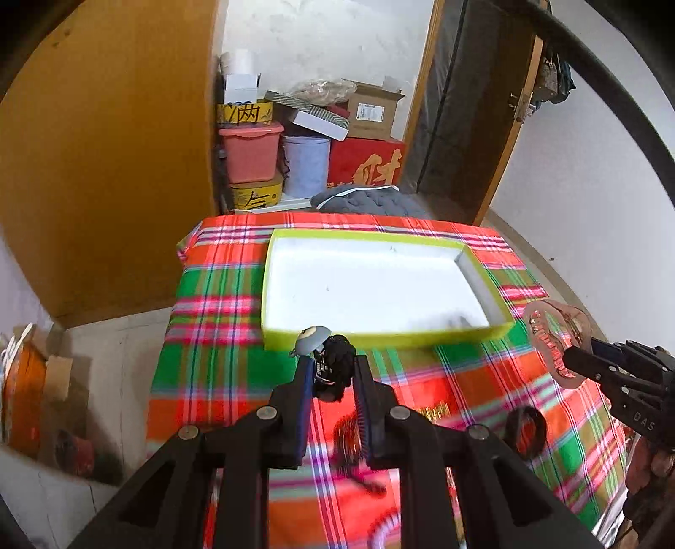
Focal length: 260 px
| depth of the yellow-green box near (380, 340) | 231 millimeters |
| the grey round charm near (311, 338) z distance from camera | 126 millimeters |
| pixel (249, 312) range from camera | 253 millimeters |
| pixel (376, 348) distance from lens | 243 millimeters |
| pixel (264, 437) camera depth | 68 millimeters |
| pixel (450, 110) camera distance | 1356 millimeters |
